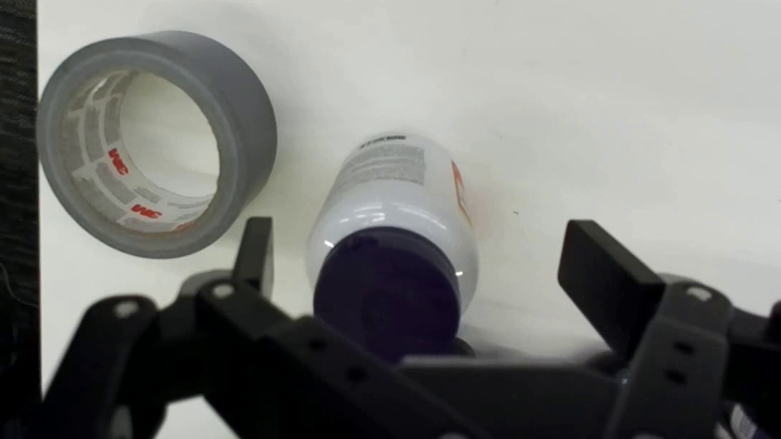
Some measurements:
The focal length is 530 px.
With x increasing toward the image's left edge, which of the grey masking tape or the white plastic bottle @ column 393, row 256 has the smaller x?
the white plastic bottle
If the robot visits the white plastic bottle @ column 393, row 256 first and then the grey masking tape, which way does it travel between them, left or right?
left
